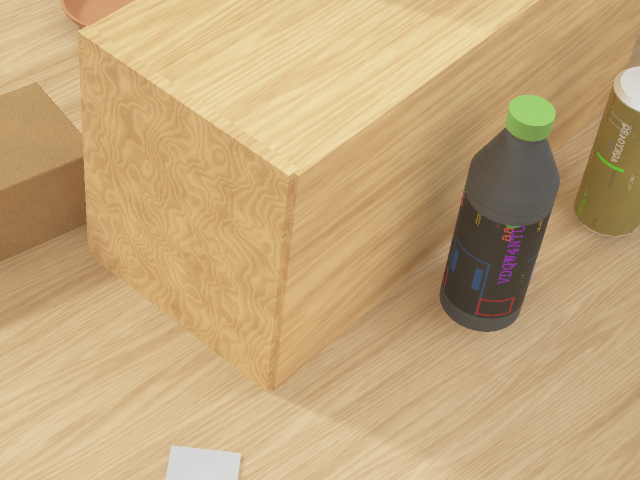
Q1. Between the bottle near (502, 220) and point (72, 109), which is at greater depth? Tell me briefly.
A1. Of the bottle near (502, 220) and point (72, 109), the more remote from the camera is point (72, 109).

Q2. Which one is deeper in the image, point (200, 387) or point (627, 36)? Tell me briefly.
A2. Given point (627, 36) and point (200, 387), the farther one from the lens is point (627, 36).

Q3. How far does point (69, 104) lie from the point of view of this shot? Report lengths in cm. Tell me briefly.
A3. The camera is separated from point (69, 104) by 110.1 centimeters.

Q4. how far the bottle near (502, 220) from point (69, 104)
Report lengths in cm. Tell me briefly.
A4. The bottle near (502, 220) and point (69, 104) sit about 39.7 centimeters from each other.

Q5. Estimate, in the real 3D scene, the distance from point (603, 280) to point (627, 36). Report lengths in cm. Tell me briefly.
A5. The distance from point (603, 280) to point (627, 36) is 21.4 centimeters.

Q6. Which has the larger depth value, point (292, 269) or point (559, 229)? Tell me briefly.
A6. Checking point (292, 269) against point (559, 229), the farther from the camera turns out to be point (559, 229).

